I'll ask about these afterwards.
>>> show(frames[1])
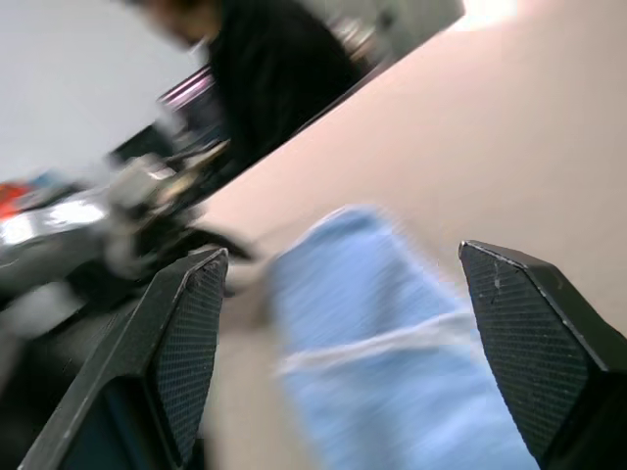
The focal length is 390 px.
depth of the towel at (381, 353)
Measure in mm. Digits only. 213
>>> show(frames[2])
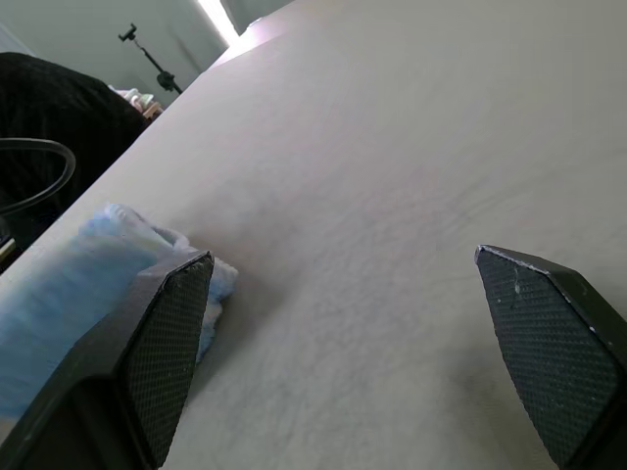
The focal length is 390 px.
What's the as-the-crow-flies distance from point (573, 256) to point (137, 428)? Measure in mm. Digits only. 126
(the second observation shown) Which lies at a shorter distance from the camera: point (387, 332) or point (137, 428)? point (137, 428)
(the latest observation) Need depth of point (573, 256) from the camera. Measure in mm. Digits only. 118
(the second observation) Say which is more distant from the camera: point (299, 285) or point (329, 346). point (299, 285)
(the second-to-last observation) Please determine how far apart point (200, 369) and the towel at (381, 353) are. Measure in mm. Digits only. 155
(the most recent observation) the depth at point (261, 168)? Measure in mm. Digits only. 290
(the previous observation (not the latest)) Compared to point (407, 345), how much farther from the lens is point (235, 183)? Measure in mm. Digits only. 524
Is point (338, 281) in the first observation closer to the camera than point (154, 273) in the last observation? No
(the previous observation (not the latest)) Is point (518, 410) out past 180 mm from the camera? No
